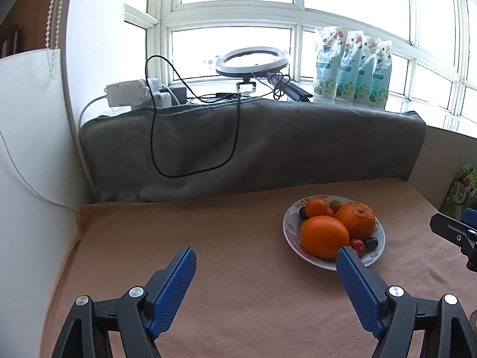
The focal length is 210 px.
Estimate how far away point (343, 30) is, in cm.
42.1
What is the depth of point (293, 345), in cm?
20.1
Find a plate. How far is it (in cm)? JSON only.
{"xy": [291, 220], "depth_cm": 36.1}
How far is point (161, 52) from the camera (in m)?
0.79
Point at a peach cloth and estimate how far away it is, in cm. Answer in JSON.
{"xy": [267, 325], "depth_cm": 22.7}
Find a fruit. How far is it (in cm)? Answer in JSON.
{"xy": [322, 235], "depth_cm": 28.8}
